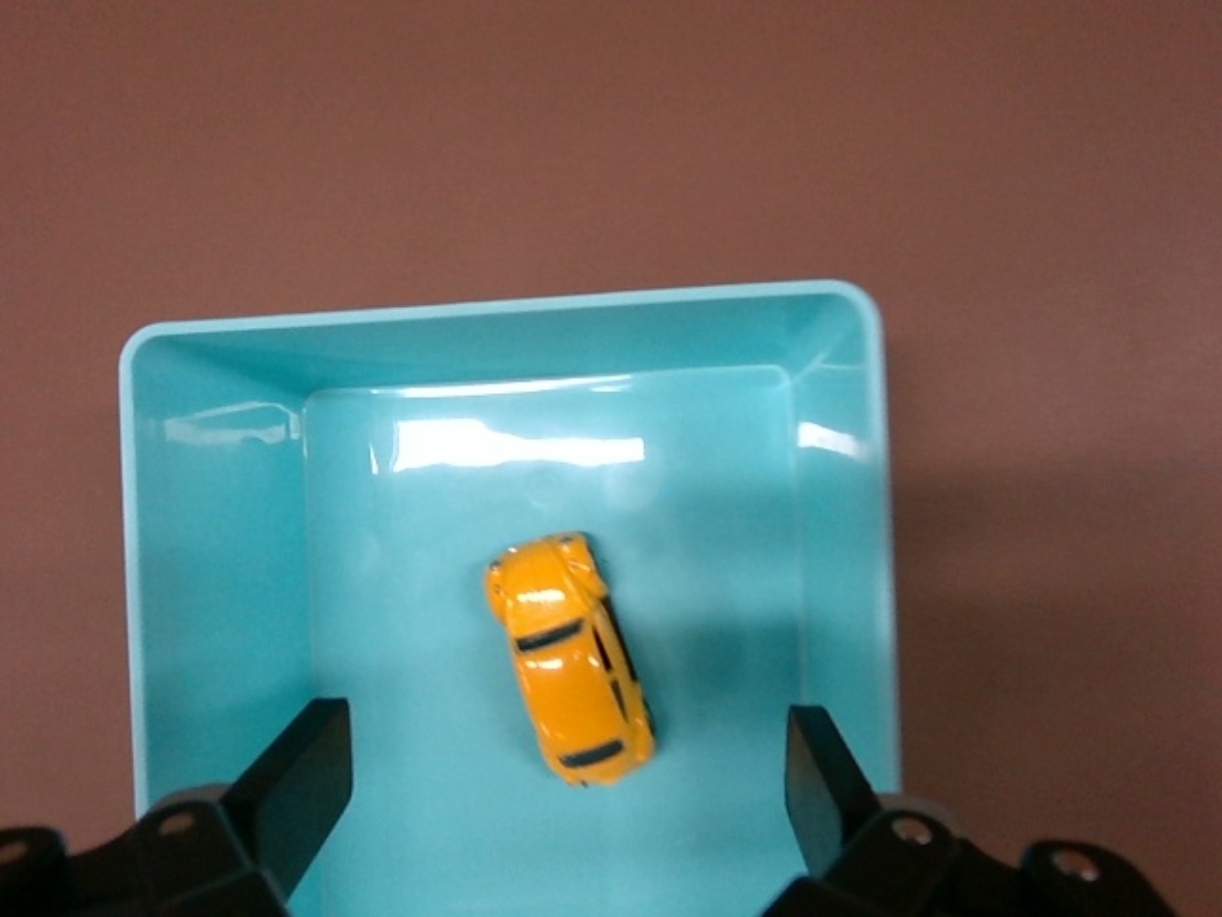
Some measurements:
The car at 566,656 has a width of 4 centimetres.
The camera sees the bin at 132,575 at a depth of 24 centimetres.
The length of the car at 566,656 is about 10 centimetres.
